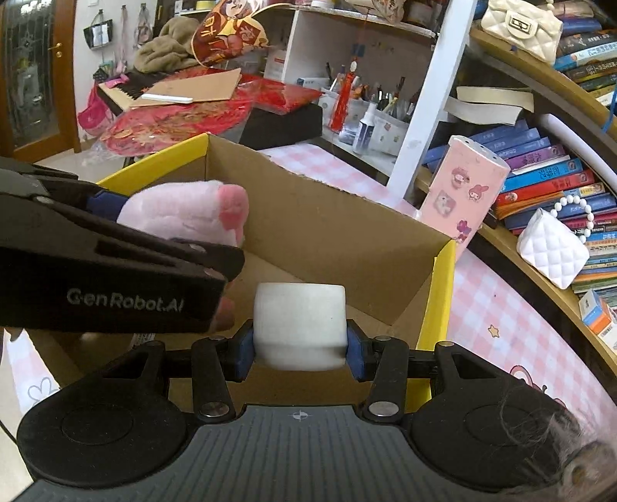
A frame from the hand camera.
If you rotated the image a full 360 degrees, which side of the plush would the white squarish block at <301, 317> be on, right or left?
right
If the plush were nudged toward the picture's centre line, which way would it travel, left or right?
right
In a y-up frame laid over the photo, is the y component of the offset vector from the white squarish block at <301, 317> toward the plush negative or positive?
positive
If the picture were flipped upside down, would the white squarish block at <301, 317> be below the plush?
no
